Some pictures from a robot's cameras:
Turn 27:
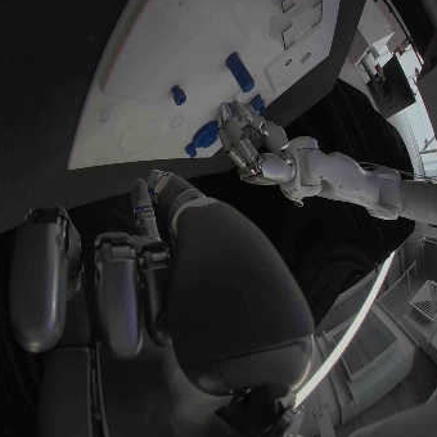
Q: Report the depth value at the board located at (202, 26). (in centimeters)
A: 10.9 cm.
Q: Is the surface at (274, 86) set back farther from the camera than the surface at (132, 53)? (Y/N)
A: Y.
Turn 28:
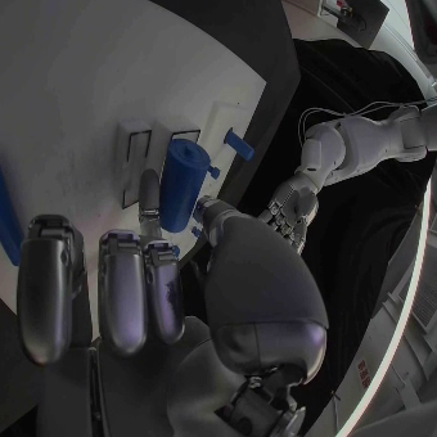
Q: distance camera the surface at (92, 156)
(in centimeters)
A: 8.4 cm.
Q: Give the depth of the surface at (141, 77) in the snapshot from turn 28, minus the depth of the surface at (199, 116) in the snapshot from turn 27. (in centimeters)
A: -17.4 cm.
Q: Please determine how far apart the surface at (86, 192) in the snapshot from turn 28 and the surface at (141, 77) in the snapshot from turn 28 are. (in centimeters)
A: 7.0 cm.
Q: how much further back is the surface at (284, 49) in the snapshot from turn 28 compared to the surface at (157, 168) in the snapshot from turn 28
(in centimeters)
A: 13.5 cm.
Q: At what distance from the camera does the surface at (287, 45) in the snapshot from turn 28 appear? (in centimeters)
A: 26.5 cm.
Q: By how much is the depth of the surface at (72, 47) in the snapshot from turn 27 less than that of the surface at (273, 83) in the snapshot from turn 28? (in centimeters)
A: 23.8 cm.
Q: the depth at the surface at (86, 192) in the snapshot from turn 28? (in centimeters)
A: 9.3 cm.
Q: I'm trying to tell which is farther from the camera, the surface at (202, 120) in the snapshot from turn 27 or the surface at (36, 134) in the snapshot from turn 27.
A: The surface at (202, 120) in the snapshot from turn 27.
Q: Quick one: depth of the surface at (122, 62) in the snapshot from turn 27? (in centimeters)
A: 9.3 cm.
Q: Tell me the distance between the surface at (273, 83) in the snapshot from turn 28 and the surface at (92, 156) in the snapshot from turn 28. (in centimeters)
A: 34.6 cm.
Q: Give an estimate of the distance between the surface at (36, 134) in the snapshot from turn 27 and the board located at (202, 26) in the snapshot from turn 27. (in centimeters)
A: 16.7 cm.
